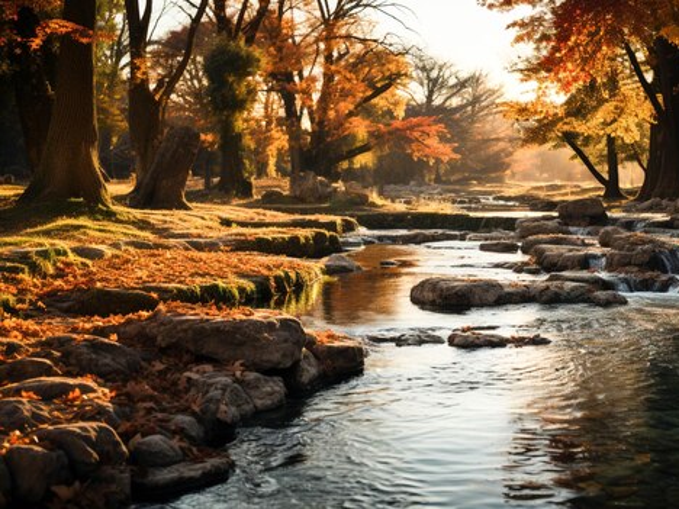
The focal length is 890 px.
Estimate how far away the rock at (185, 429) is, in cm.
741.4
